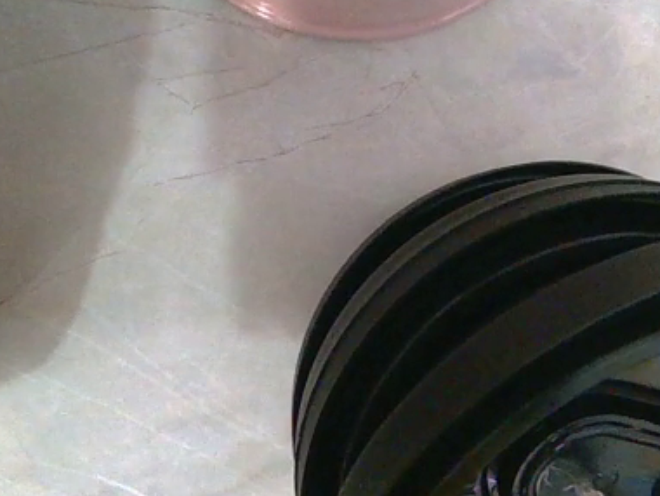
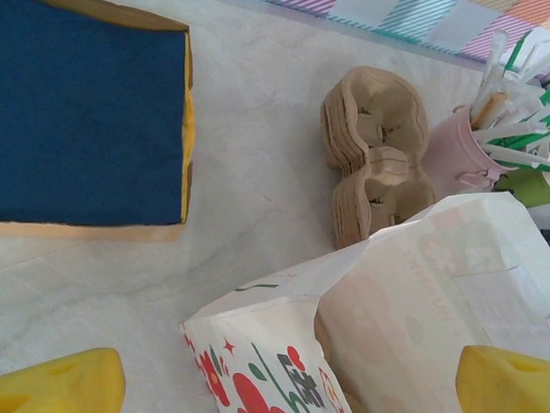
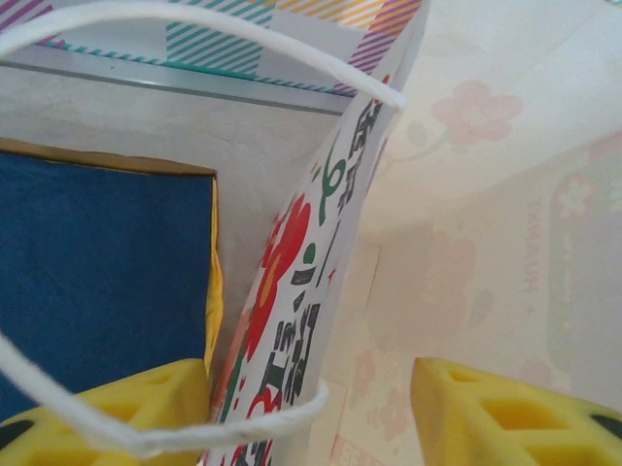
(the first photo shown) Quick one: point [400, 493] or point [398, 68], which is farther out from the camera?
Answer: point [398, 68]
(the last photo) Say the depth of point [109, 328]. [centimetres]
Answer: 26.3
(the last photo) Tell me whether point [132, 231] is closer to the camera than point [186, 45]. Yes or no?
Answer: Yes
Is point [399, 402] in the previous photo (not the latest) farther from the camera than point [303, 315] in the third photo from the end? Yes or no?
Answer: Yes
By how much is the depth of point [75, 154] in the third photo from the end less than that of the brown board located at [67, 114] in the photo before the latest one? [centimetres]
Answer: 20.6
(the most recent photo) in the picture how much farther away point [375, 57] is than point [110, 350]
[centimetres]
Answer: 12.0
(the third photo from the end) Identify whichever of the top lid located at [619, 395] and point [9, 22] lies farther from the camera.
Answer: point [9, 22]
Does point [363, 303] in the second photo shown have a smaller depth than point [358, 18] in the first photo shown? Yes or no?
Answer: No
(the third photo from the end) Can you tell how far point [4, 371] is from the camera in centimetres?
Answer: 13.9
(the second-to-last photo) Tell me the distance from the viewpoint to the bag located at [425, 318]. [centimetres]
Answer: 25.7
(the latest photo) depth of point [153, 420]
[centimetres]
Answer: 6.3
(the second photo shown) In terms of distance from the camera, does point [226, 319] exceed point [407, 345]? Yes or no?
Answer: No
